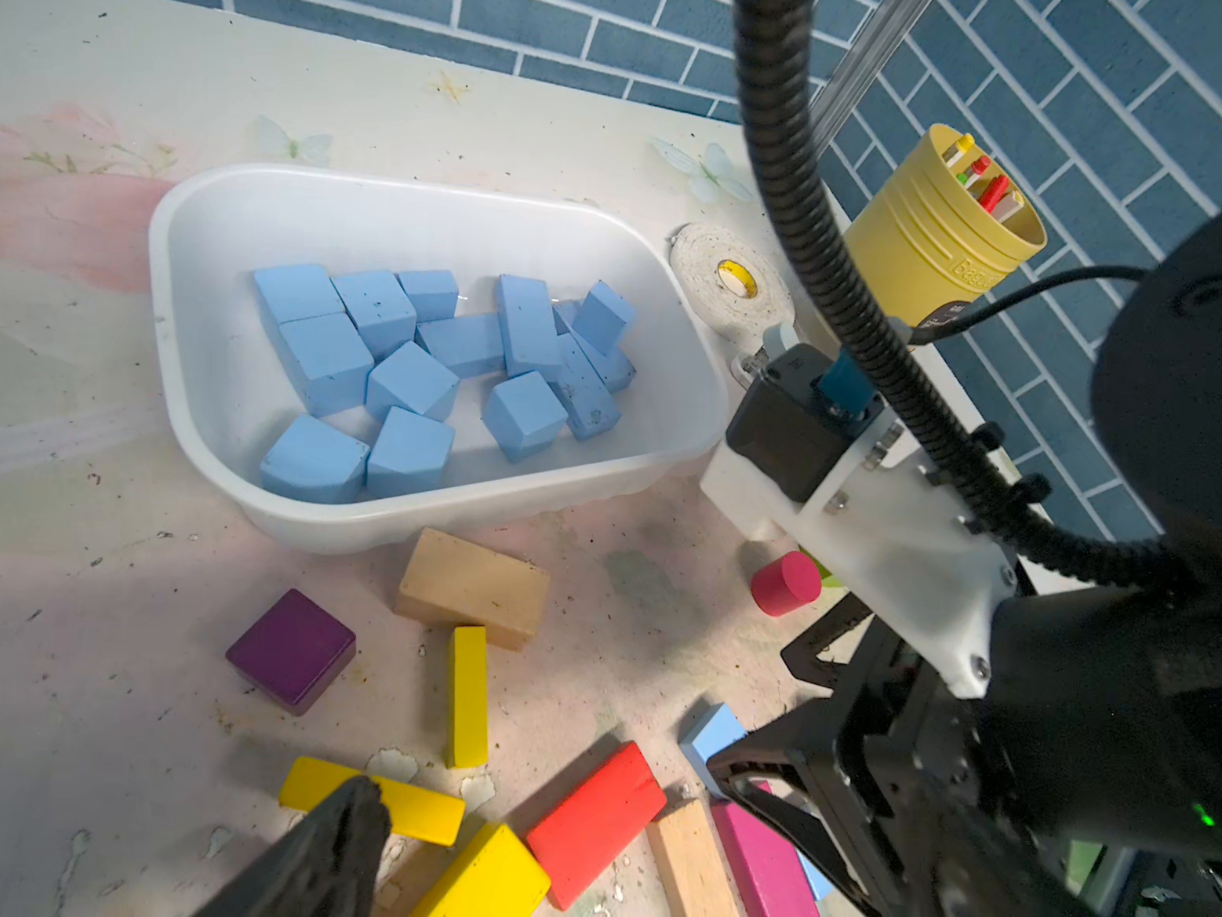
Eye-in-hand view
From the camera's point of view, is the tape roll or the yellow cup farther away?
The tape roll is farther.
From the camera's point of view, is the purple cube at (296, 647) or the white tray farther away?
The white tray is farther.
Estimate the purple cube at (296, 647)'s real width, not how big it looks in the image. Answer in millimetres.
Around 33 millimeters, I'd say.
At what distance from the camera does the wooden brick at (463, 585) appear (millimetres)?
The camera is 223 millimeters from the wooden brick at (463, 585).
